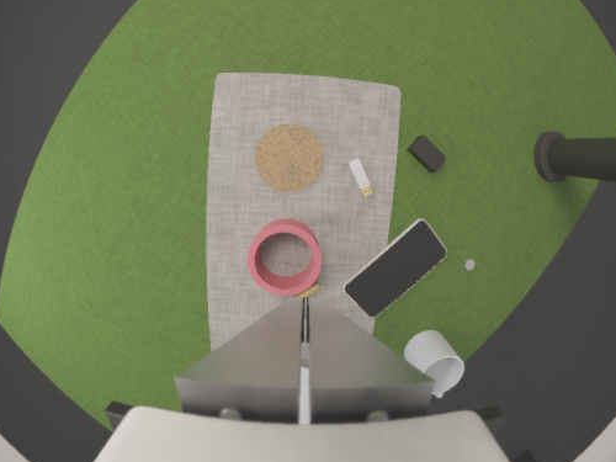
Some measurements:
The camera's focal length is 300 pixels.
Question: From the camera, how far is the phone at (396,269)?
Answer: around 0.425 m

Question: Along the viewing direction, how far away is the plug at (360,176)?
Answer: around 0.397 m

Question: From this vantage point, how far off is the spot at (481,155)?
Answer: around 0.402 m

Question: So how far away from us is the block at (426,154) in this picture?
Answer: around 0.379 m

